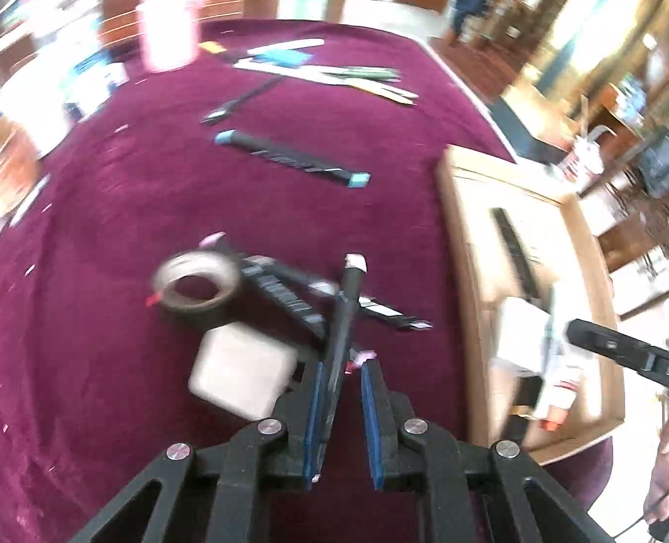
depth of the black marker seen at column 344, row 321
a: 37.8 cm
b: 18.7 cm
b: 18.7 cm
How far from the camera would you say the point at column 345, row 443 is?
a: 8.5 cm
b: 18.3 cm
c: 39.2 cm
d: 4.0 cm
b: 18.3 cm
is the point at column 550, row 458 closer than 30 cm to the camera
a: No
b: Yes
b: Yes
